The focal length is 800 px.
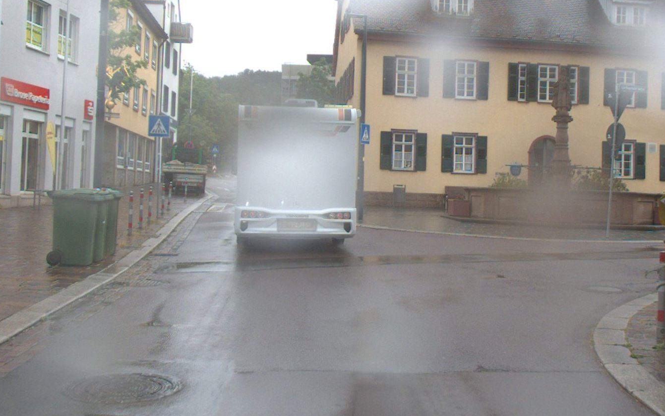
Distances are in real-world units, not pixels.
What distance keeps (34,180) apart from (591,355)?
24.1 m

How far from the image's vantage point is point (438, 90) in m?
34.2

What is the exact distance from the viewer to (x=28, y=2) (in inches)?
1012

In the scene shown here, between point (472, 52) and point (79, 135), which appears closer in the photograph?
point (79, 135)

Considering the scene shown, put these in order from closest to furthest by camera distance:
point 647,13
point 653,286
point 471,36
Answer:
1. point 647,13
2. point 653,286
3. point 471,36

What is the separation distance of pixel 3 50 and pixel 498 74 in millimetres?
19819

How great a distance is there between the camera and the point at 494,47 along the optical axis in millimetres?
34390

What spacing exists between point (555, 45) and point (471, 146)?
5.57 metres

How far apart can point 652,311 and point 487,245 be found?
30.3ft

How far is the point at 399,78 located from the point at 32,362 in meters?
33.8

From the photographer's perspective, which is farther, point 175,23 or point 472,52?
point 175,23

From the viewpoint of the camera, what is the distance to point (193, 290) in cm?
1017

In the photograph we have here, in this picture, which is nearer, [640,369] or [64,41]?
[640,369]

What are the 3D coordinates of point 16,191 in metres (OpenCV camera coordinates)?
(-9.81, -0.50, 25.47)

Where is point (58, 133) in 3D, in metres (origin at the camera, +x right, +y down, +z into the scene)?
(-9.61, -2.50, 28.65)

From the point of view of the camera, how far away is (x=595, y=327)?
809 centimetres

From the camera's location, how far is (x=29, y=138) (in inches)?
1046

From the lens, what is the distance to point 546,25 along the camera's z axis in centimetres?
3526

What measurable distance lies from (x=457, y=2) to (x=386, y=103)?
227 inches

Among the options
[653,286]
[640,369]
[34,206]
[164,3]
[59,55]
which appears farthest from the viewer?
[164,3]

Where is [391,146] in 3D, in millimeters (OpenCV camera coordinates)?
(2529, -2511, 34043)

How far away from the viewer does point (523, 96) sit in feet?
130

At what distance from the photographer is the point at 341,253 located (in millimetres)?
14743
